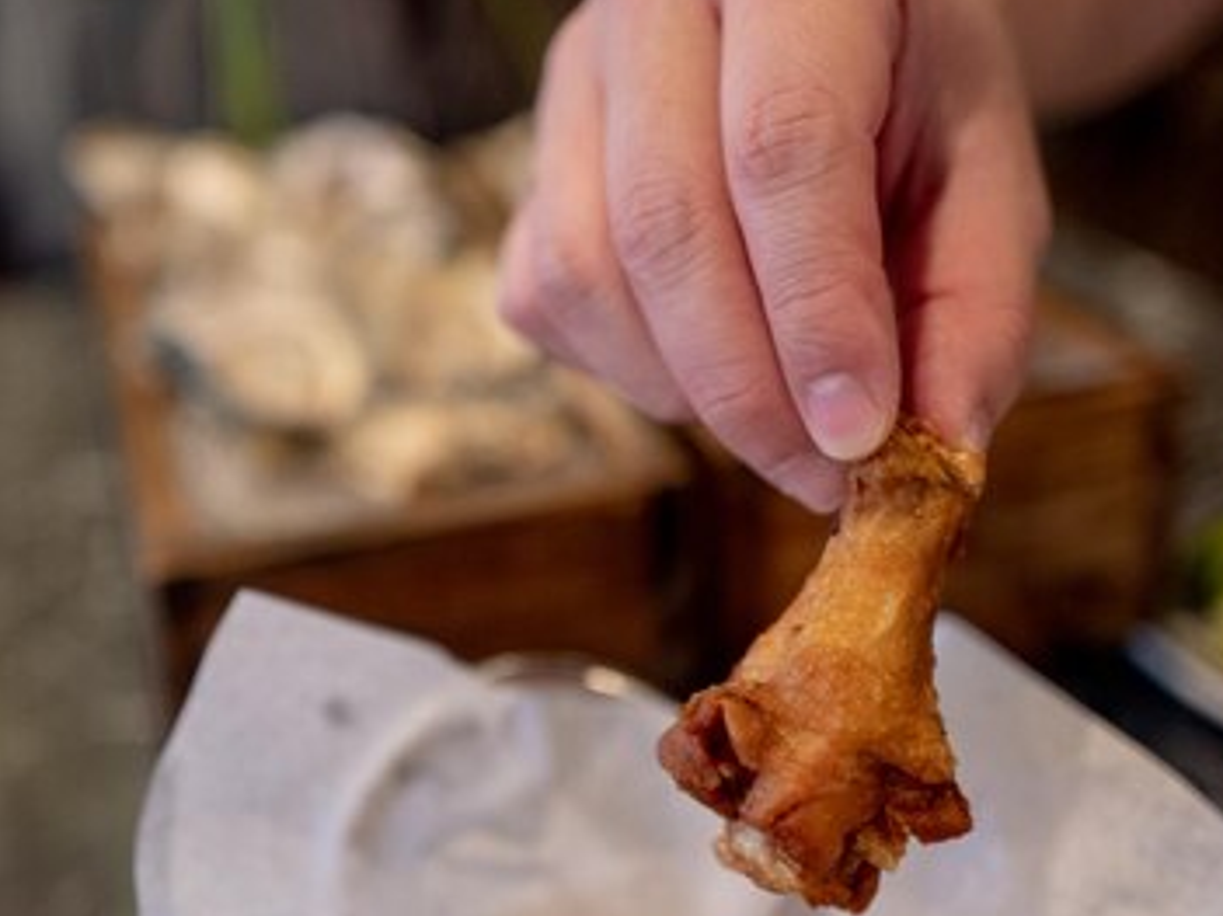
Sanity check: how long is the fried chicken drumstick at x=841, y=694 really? ~91 mm.
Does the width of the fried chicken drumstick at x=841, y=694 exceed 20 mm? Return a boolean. True
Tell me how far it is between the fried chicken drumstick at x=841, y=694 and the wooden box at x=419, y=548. ~206 mm.
